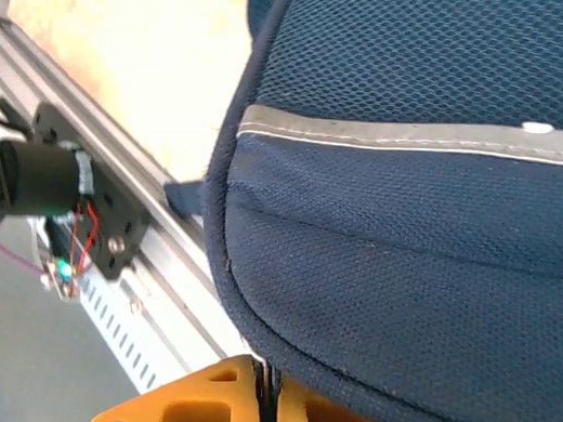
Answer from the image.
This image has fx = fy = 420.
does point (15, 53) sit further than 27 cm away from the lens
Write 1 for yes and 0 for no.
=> 1
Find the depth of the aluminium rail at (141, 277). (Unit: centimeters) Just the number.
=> 33
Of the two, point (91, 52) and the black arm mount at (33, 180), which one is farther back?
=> point (91, 52)
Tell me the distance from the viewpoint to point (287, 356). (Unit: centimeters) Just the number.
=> 7
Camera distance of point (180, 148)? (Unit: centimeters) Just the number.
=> 31
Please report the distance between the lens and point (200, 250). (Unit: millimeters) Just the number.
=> 293
